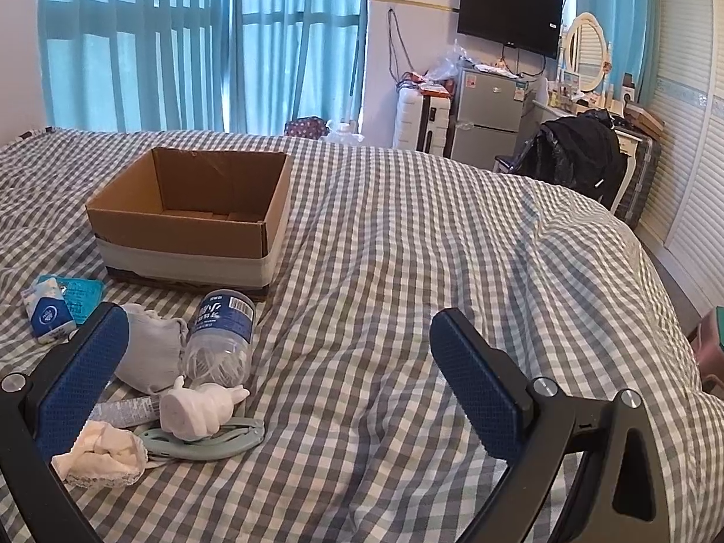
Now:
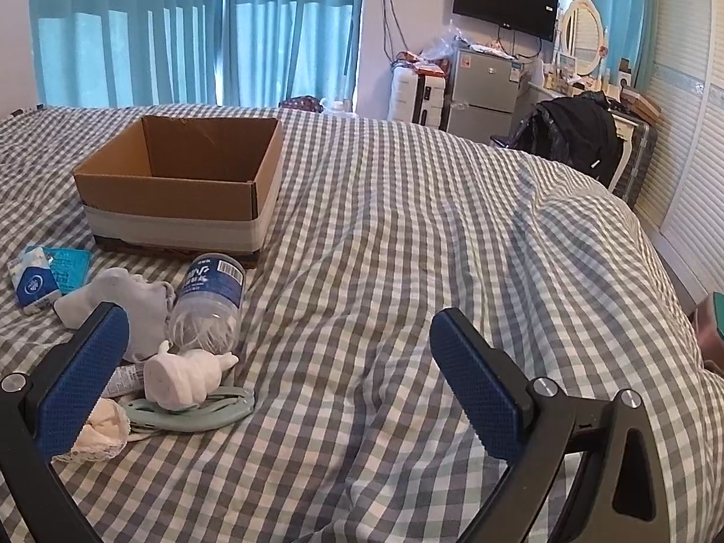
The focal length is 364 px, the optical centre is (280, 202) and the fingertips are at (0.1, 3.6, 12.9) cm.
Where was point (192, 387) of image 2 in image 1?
[206, 419]
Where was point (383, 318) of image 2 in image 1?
[387, 352]
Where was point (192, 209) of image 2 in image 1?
[204, 246]
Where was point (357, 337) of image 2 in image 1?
[362, 371]
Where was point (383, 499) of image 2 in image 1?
[384, 523]
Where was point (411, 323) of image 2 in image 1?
[415, 357]
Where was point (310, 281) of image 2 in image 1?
[318, 316]
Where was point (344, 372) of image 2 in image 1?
[349, 405]
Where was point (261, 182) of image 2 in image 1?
[271, 220]
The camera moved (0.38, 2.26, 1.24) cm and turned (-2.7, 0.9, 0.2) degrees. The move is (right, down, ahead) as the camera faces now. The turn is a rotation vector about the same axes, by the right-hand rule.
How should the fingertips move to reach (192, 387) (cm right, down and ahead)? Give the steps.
In image 1: (206, 419)
Lens distortion: too large to triangulate
Depth by eye ≈ 23.7 cm
Right of the camera ≈ -6.4 cm
Down from the camera ≈ 13.6 cm
Offset = (right, down, depth) - fingertips = (-6.4, 13.6, 23.7) - (0.1, 3.6, 12.9) = (-6.5, 10.0, 10.8) cm
If I closed now, would that point be between the fingertips? no
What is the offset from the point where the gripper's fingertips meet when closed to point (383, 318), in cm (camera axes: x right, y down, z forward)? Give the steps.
In image 1: (387, 352)
Lens distortion: too large to triangulate
Depth by eye ≈ 31.6 cm
Right of the camera ≈ 9.5 cm
Down from the camera ≈ 10.8 cm
Offset = (right, down, depth) - fingertips = (9.5, 10.8, 31.6) - (0.1, 3.6, 12.9) = (9.4, 7.2, 18.7) cm
If I closed now, would that point be between the fingertips? no
